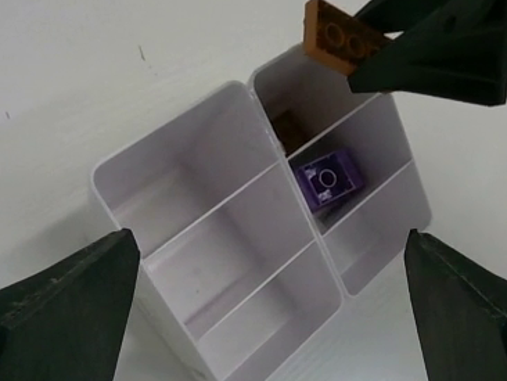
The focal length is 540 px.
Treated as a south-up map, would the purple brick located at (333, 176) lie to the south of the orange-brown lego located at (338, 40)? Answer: No
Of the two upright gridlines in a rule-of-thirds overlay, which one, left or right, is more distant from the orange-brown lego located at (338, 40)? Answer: Left
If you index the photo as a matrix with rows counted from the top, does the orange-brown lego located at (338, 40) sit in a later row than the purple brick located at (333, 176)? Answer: No
